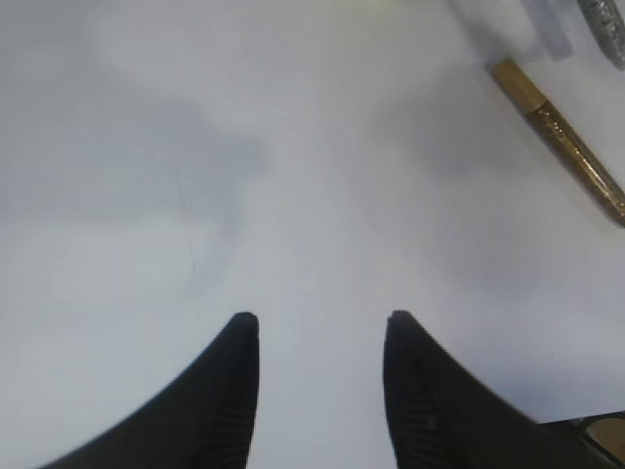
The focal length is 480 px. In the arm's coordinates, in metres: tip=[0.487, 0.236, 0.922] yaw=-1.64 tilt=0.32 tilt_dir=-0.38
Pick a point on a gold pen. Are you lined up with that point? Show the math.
Gold pen: at (532, 103)
Spot straight below the gripper: (292, 258)
Error right in the picture: about 0.126 m
Error up in the picture: about 0.084 m
Picture right, in the arm's axes = (cos(yaw), sin(yaw)) = (cos(-1.64), sin(-1.64)) = (-0.069, -0.998)
Picture up, in the arm's axes = (-sin(yaw), cos(yaw)) = (0.998, -0.069)
Move = error right * picture right + error up * picture up = 0.126 * (-0.069, -0.998) + 0.084 * (0.998, -0.069) = (0.075, -0.132) m
New position = tip + move = (0.487, 0.236) + (0.075, -0.132) = (0.562, 0.104) m
Length of the move = sqrt(0.075^2 + (-0.132)^2) = 0.152 m
Lined up (within 0.02 m)? 0.152 >= 0.02, so no
